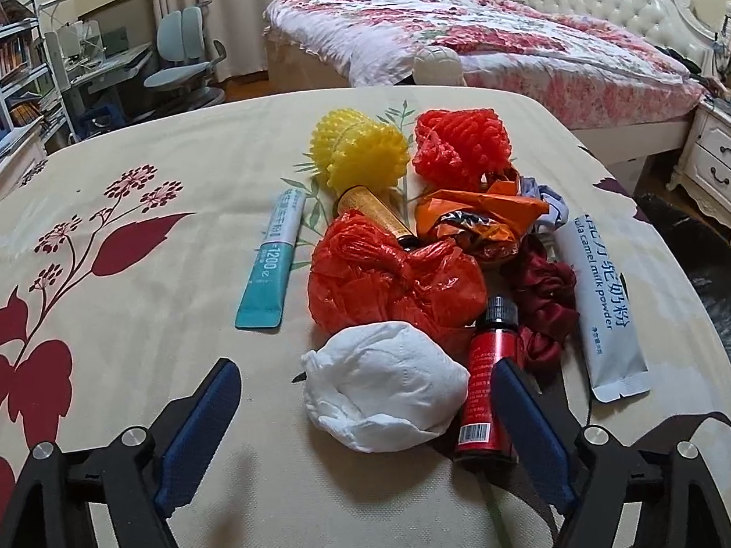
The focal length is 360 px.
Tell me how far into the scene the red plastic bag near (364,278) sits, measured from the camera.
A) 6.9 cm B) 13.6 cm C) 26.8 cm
B)
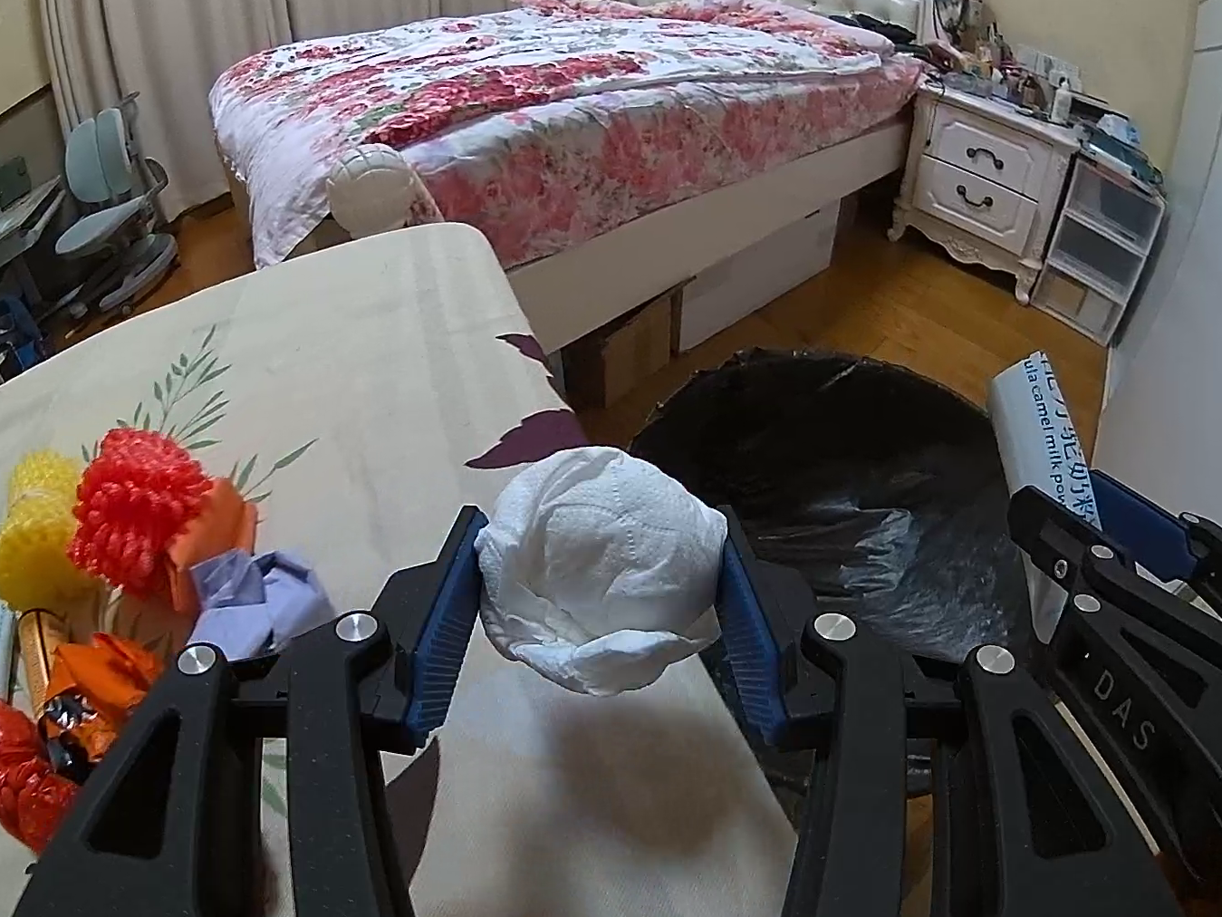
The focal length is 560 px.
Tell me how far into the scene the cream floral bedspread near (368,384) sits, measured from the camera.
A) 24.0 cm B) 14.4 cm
A)
